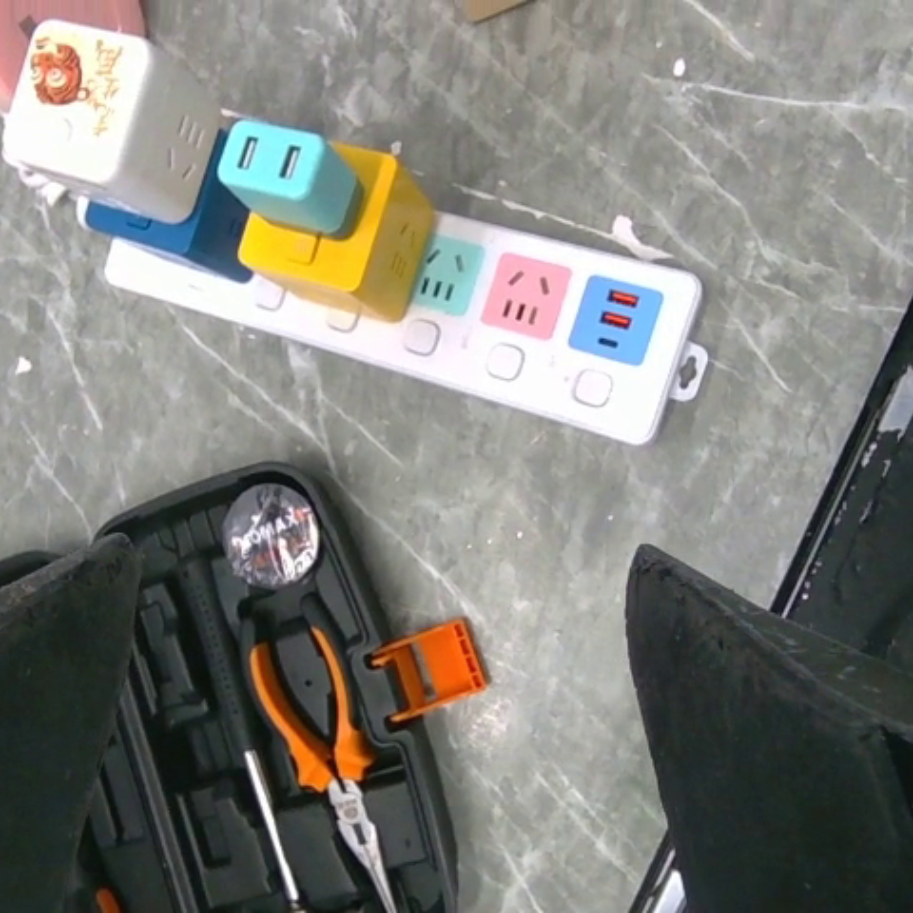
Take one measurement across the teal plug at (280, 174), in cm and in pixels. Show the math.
Actual span ≈ 5.4 cm
Opposite edges: (219, 159), (358, 193)
Apparent span = √((358 - 219)² + (193 - 159)²) = 143 px
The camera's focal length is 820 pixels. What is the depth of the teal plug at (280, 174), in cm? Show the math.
Distance from the camera = focal length × actual span / apparent span = 820 × 5.4 / 143 = 31.0 cm
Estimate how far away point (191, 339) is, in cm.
46.2
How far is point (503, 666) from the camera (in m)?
0.406
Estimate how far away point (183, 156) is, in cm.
33.7
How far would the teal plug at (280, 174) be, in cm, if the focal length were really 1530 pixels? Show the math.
Distance from the camera = focal length × actual span / apparent span = 1530 × 5.4 / 143 = 57.8 cm
